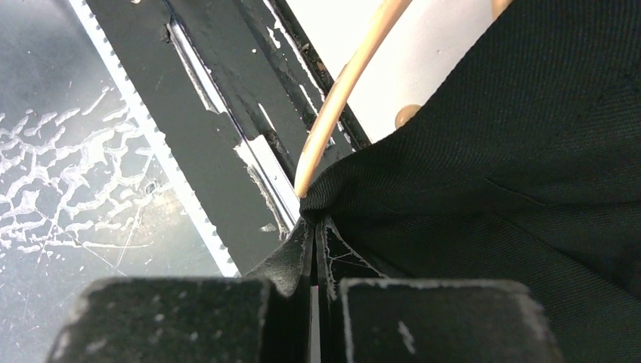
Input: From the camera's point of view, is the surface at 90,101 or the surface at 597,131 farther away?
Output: surface at 90,101
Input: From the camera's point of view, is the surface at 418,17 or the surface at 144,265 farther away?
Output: surface at 144,265
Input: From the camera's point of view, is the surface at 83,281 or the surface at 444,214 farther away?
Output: surface at 83,281
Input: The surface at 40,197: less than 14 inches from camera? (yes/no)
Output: Yes
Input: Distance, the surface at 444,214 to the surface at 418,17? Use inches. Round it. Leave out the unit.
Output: 4
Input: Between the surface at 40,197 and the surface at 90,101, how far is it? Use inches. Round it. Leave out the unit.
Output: 4
